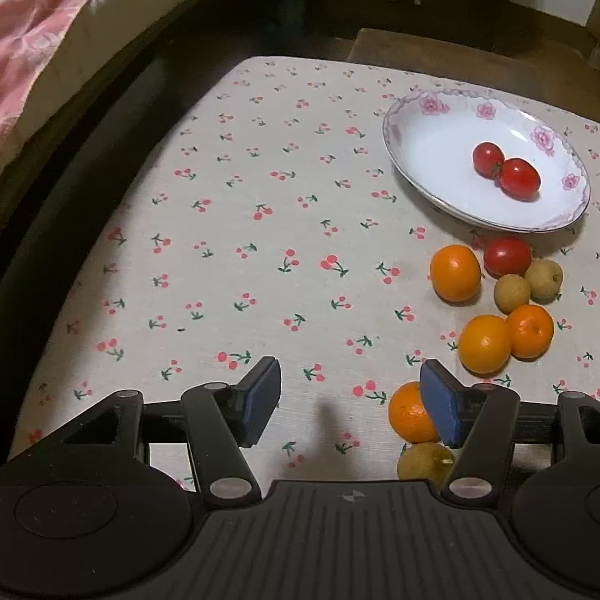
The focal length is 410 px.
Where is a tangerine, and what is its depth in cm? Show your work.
Pixel: (455, 271)
Edges: (453, 244), (458, 301)
Size in the image = √((458 - 453)² + (301 - 244)²) = 57 px
True size ≈ 3.6 cm
Distance = focal length · true size / size in the image = 410 · 3.6 / 57 = 25.9 cm
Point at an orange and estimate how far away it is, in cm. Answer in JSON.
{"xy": [485, 340], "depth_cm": 22.3}
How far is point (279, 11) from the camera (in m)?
0.77
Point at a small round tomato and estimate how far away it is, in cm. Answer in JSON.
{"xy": [488, 158], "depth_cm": 31.6}
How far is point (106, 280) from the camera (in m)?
0.24
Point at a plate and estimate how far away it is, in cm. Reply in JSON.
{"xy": [431, 131], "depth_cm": 35.5}
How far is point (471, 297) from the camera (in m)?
0.27
